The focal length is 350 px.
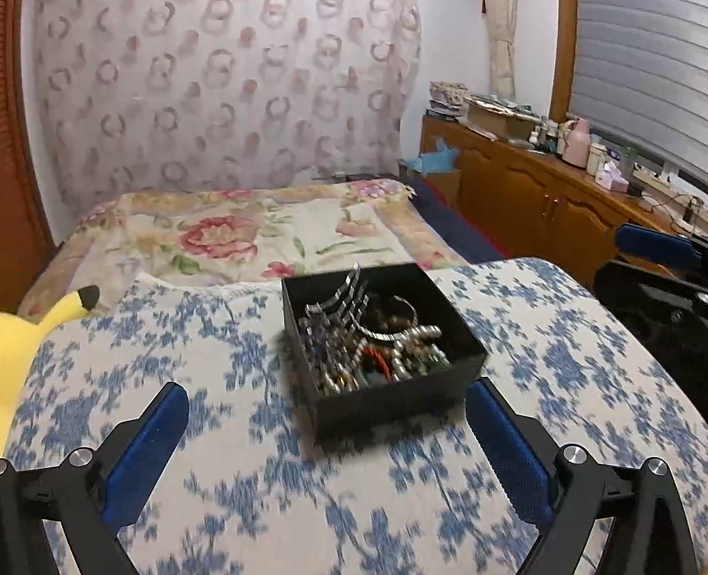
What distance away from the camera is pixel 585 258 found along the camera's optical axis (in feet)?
3.958

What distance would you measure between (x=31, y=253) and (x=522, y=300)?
1.302 m

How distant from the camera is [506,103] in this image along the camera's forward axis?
1.579m

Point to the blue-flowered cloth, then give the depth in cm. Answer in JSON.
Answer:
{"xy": [228, 493], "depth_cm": 18.7}

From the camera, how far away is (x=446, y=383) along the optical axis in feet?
0.766

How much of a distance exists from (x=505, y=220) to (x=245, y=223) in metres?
1.259

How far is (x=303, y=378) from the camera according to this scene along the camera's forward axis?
0.801 feet

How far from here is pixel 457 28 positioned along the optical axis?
69.95 inches

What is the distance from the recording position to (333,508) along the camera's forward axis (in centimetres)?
18.8

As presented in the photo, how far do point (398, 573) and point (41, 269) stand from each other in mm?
1273

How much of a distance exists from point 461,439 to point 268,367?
16.9cm

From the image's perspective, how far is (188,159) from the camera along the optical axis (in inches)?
68.34

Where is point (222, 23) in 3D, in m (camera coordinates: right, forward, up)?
(-0.680, 1.367, 1.436)

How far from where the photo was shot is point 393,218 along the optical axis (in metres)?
1.213

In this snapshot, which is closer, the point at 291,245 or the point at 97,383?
the point at 97,383

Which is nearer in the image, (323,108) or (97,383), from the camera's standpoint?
(97,383)

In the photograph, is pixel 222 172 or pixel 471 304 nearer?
pixel 471 304

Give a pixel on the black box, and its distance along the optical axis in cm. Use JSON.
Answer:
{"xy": [378, 347], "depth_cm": 28.5}

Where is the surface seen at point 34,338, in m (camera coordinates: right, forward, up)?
(-0.511, 0.373, -0.085)
